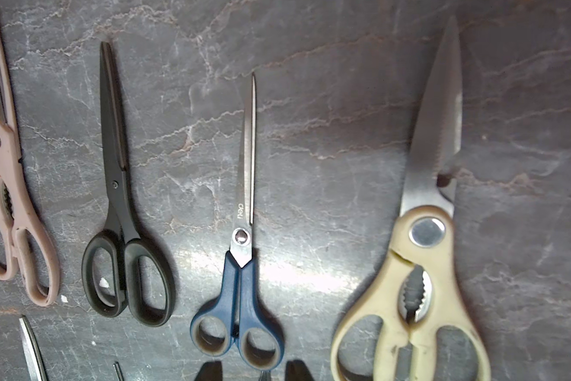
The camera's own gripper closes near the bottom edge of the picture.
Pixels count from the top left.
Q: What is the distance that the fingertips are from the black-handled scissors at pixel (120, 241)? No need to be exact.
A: 14 centimeters
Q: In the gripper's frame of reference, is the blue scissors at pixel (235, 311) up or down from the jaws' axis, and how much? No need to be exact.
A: down 5 centimeters
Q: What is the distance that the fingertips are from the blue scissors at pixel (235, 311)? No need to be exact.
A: 10 centimeters
